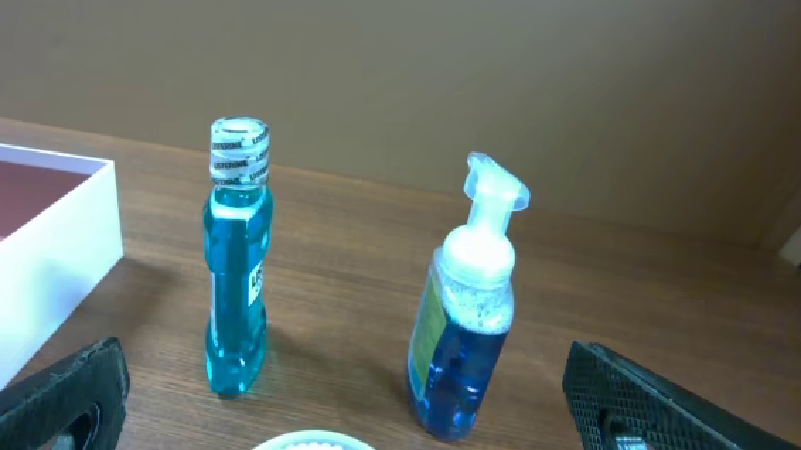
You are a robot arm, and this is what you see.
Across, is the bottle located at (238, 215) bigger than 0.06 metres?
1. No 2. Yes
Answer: 1
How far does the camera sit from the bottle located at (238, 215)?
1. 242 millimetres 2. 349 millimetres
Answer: 1
